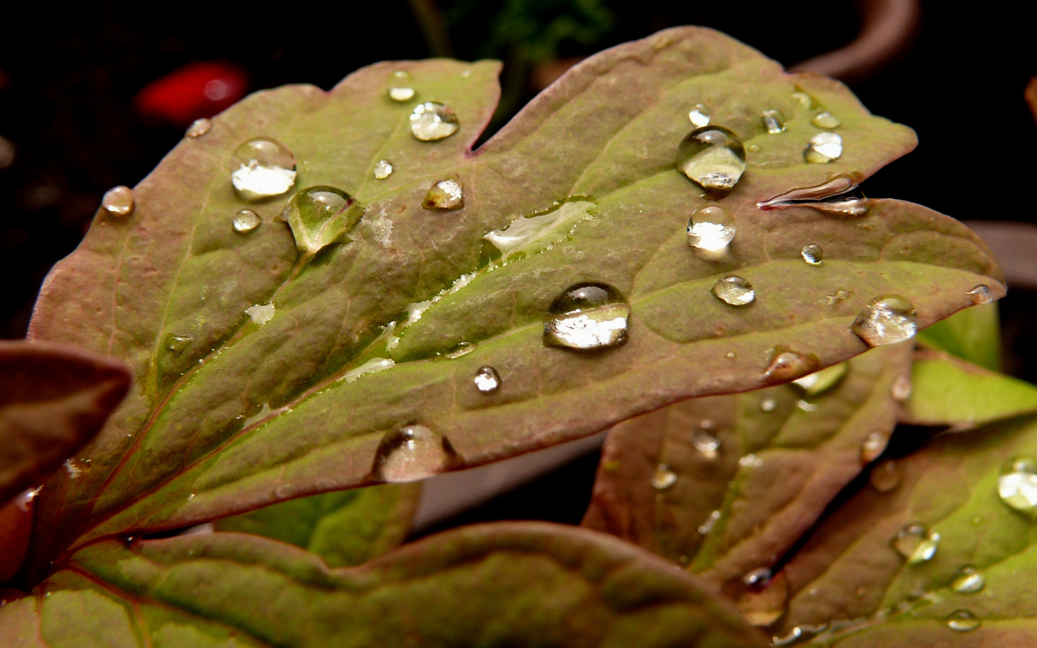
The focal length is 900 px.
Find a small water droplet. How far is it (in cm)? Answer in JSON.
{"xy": [413, 454], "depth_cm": 5.3}
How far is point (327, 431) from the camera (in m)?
0.06
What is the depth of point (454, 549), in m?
0.05
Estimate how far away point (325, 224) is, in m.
0.06
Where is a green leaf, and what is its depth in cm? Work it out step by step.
Location: (451, 282)
Edge pixels: (38, 333), (908, 144)
Apparent size = √((908 - 38)² + (333 - 144)²) = 890 px
Physical size ≈ 5.8 cm
Distance from the camera = focal length · physical size / apparent size = 900 · 5.8 / 890 = 5.9 cm
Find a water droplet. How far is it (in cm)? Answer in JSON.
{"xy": [587, 317], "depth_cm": 5.5}
